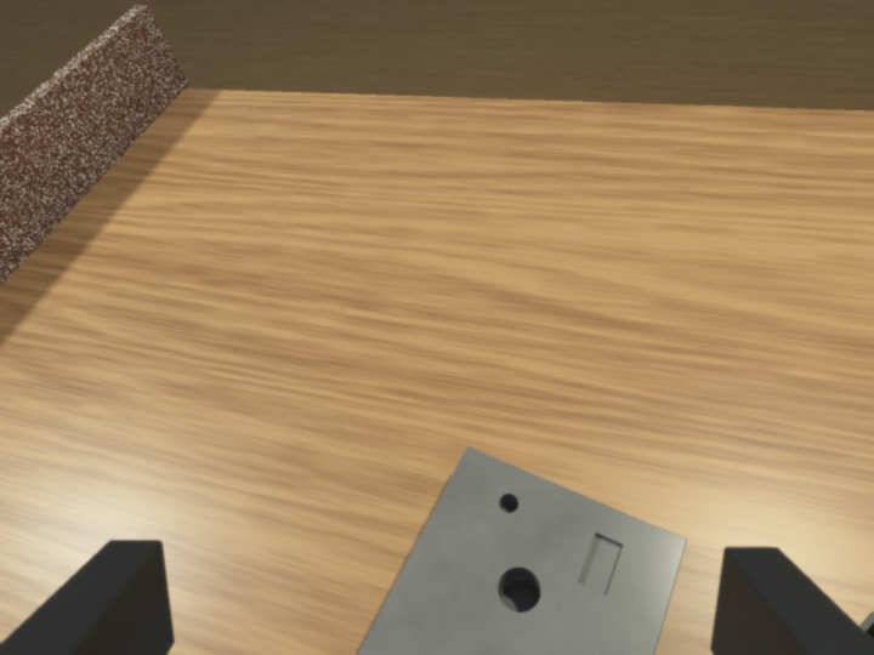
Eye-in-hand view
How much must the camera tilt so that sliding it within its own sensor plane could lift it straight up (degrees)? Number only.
52
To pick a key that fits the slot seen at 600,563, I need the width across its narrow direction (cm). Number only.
1.6
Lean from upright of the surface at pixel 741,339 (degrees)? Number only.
90
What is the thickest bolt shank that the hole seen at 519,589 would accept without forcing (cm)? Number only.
2.4
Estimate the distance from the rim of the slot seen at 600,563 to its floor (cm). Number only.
0.3
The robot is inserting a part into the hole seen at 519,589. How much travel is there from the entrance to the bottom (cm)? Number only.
3.2
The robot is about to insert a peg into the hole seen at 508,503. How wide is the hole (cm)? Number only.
1.2
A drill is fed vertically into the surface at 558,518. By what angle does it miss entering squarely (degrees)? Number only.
0
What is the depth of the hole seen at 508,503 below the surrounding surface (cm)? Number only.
1.5
